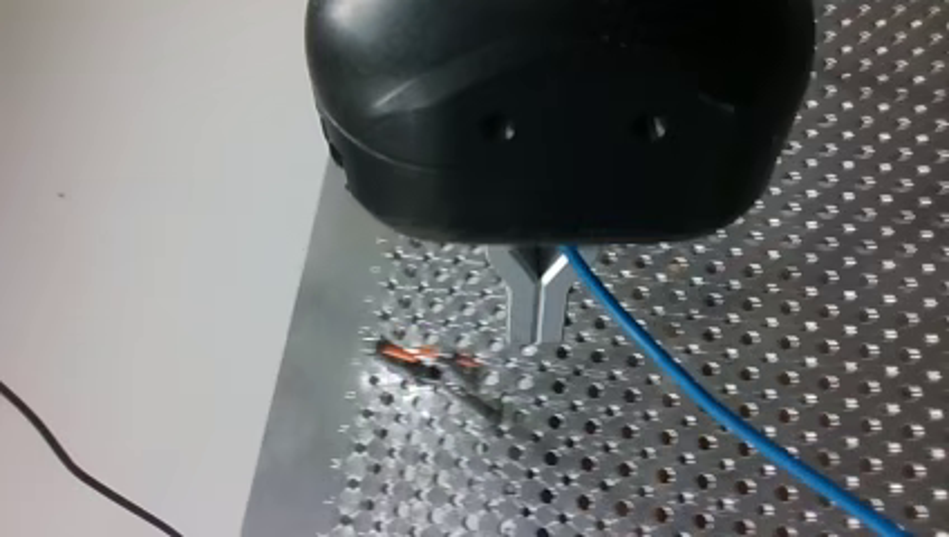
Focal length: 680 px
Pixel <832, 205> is 0.0 inches above the table.
